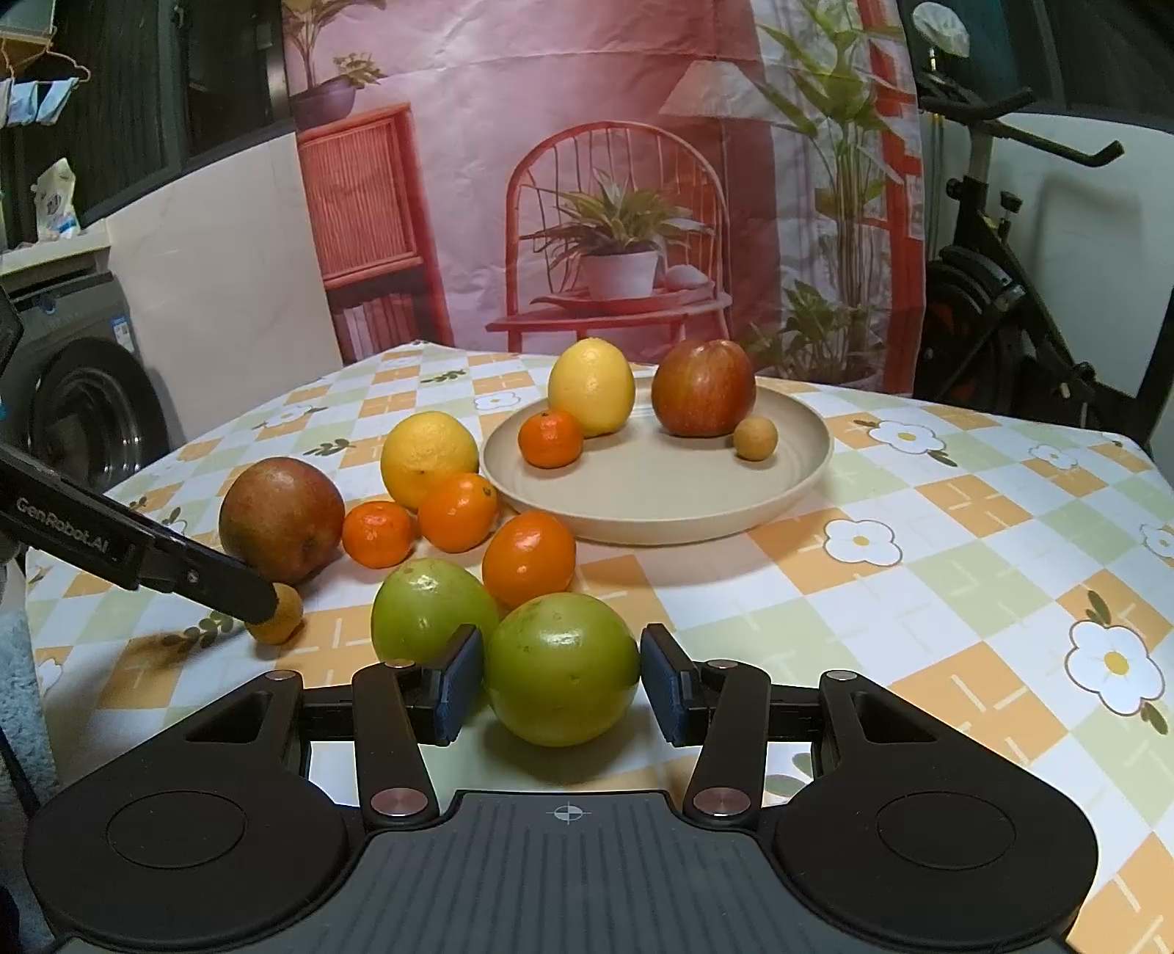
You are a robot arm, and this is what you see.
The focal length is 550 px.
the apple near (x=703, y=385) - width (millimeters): 64
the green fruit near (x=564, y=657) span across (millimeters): 41
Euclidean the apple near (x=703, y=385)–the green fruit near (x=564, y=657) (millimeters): 223
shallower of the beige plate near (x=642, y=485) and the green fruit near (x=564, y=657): green fruit
